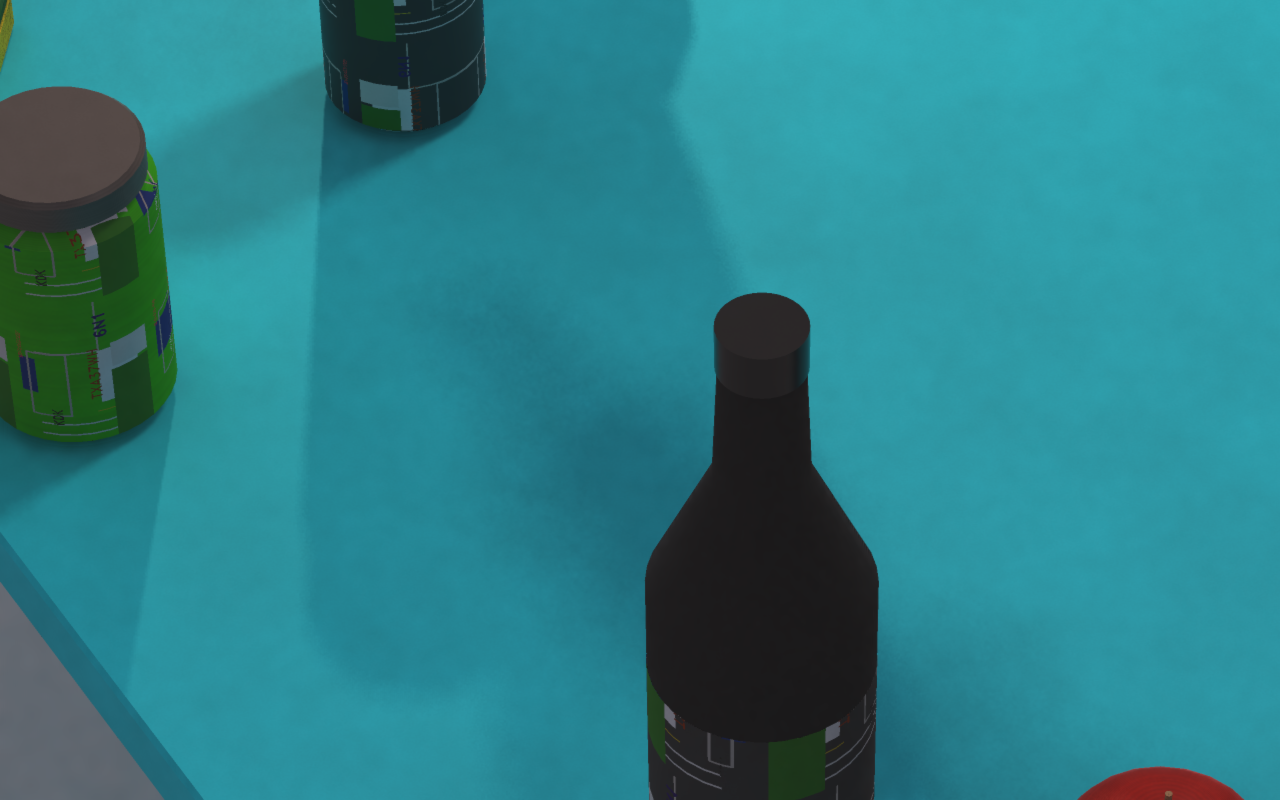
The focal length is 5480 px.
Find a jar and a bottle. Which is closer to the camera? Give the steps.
Jar: pixel (80, 268), depth ≈ 202.0 cm
Bottle: pixel (761, 595), depth ≈ 174.1 cm
Comparison: 174.1 < 202.0
Closer: bottle
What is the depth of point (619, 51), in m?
2.25
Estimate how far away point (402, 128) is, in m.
2.21
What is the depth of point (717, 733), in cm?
177.7
